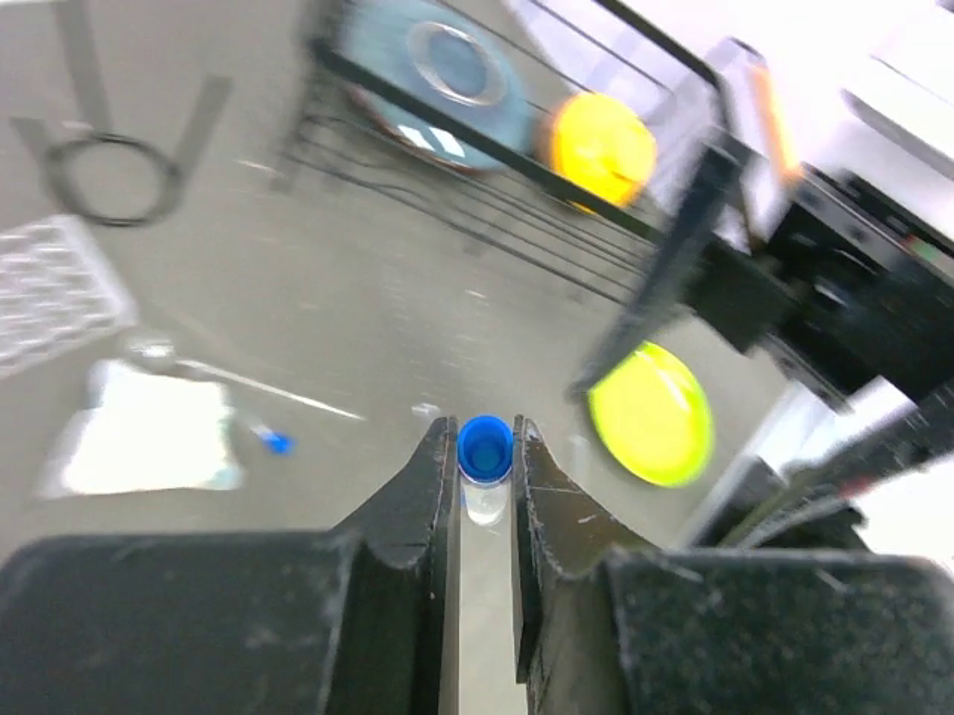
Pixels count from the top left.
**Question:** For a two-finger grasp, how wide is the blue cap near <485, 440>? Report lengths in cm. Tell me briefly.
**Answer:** Side to side, the width of the blue cap near <485, 440> is about 1.1 cm.

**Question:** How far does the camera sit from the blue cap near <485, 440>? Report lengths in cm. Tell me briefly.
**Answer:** The range from the camera to the blue cap near <485, 440> is 12.5 cm.

